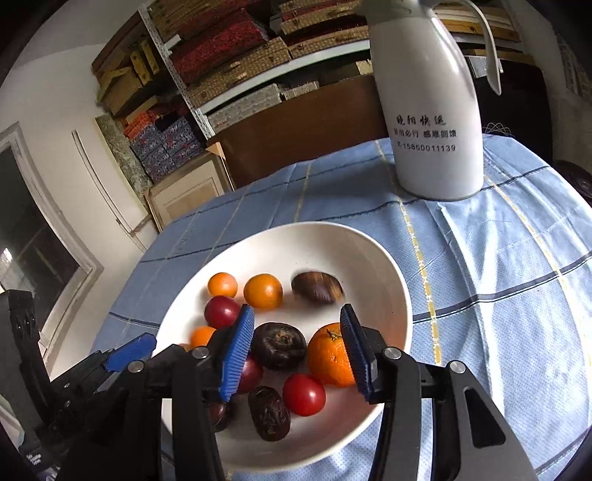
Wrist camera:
Which sits closer to the camera, the tall white jug @ (433, 110) or the mandarin @ (329, 359), in this frame? The mandarin
How far is the brown oval fruit @ (316, 286) from where the picture was taken? 18.4 centimetres
Where along the depth axis is the white plate @ (374, 259), counting from the camera? 19.1 centimetres
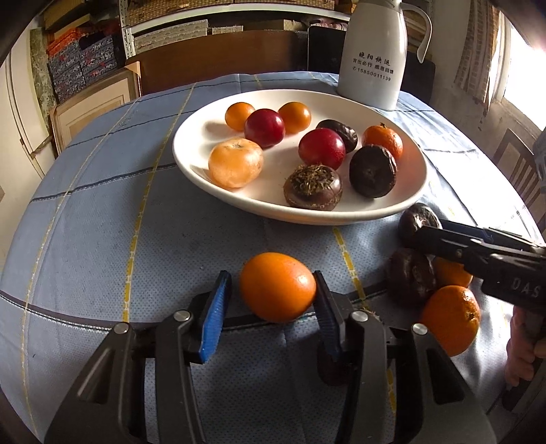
Which sits closer to the camera, the white thermos jug @ (373, 58) or the blue checked tablecloth @ (102, 222), in this frame? The blue checked tablecloth
How far is the spot at pixel (165, 366) from where the picture was taken? 4.9 centimetres
Where along the depth axis is the spot at pixel (257, 378), counting from the camera? 9.1 centimetres
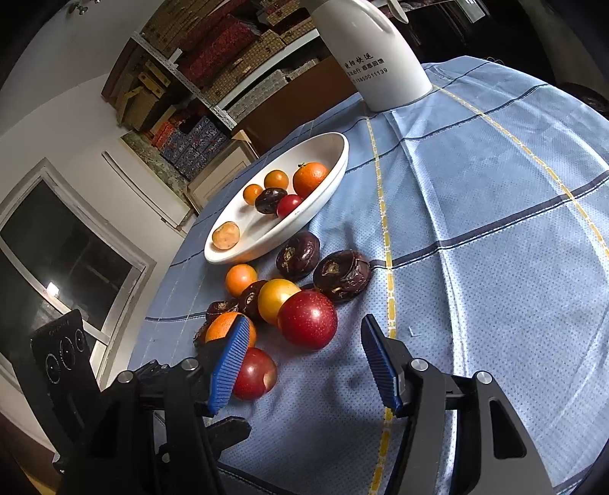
Which sits closer to the camera, the white oval plate @ (335, 168) or the blue checked cloth @ (495, 229), in this frame? The blue checked cloth
How far is the spot at pixel (375, 285) from where the picture was taken? 15.2 centimetres
Where along the depth axis is the spot at pixel (316, 65), counting from the camera? 85.8 centimetres
